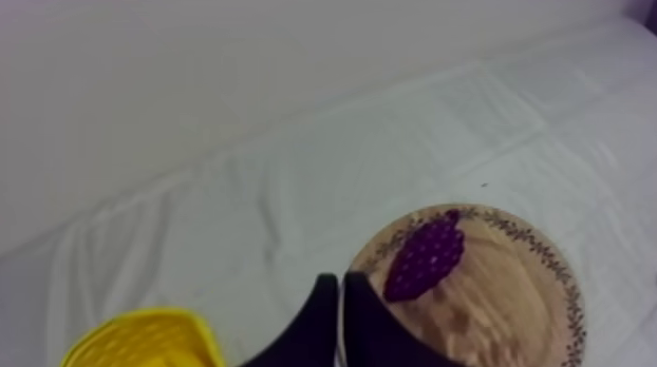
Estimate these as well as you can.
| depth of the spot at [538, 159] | 598 millimeters |
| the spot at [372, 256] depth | 533 millimeters |
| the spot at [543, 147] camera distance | 614 millimeters |
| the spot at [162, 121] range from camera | 580 millimeters |
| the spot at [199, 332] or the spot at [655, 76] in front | the spot at [199, 332] |
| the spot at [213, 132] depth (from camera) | 639 millimeters |
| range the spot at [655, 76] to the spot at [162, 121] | 1042 millimeters |
